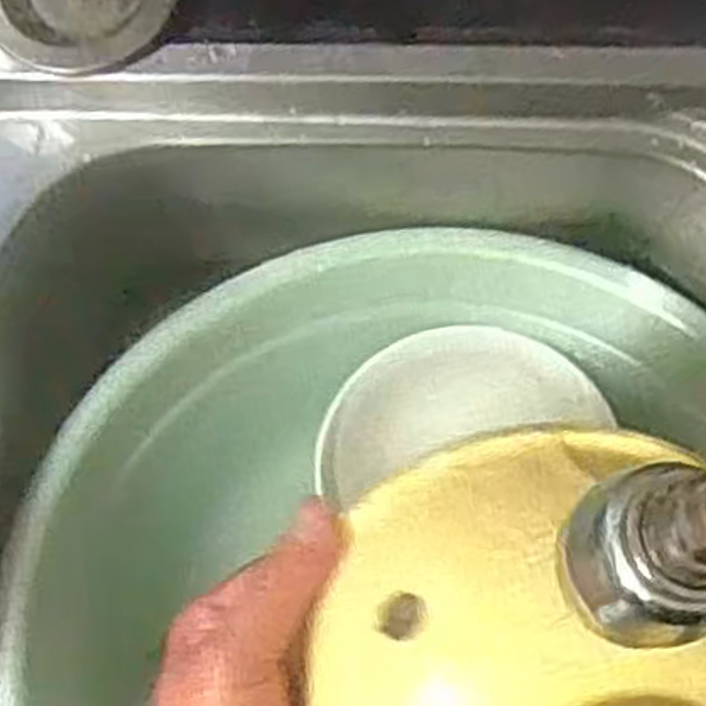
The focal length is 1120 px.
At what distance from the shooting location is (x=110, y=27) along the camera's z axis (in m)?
0.454

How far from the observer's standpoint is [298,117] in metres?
0.469

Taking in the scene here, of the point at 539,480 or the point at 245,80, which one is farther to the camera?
the point at 245,80

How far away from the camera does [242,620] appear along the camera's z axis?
1.095ft

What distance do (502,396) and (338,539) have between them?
0.250m

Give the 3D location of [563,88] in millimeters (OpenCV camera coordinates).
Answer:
(83, -105, 454)

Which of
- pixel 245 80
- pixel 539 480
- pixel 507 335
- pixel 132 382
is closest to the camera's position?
pixel 539 480

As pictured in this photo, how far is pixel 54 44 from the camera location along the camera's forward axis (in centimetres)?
45.3

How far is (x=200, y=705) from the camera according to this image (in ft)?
1.071

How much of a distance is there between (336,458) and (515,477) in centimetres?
23.7

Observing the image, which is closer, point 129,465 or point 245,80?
point 245,80

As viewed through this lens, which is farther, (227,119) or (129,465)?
(129,465)

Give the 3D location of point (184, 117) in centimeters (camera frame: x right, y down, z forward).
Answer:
(-7.0, -9.8, 46.9)

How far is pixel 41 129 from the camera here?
1.554ft

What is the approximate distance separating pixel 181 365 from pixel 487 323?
0.514 feet

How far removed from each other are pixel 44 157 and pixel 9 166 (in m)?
0.015

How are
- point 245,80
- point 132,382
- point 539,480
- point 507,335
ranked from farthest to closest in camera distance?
point 507,335 → point 132,382 → point 245,80 → point 539,480

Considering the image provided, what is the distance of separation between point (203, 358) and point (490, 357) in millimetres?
149

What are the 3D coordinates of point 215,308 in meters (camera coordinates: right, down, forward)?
(-0.066, -0.021, 0.531)

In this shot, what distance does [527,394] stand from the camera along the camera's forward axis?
581 mm

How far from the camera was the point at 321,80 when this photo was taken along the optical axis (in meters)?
0.458

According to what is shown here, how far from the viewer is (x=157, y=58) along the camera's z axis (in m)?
0.456

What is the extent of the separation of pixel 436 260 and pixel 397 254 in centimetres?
2.0
